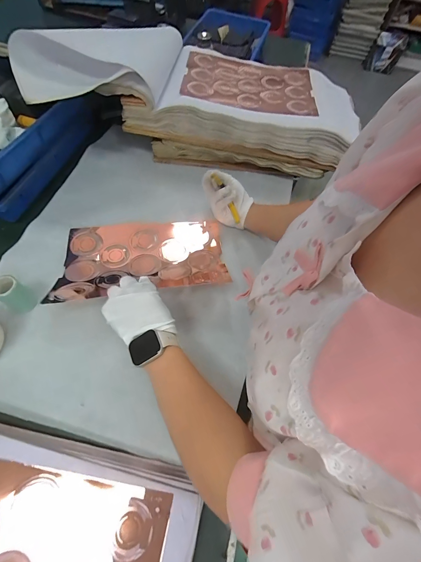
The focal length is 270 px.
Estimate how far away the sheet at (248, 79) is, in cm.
62.0
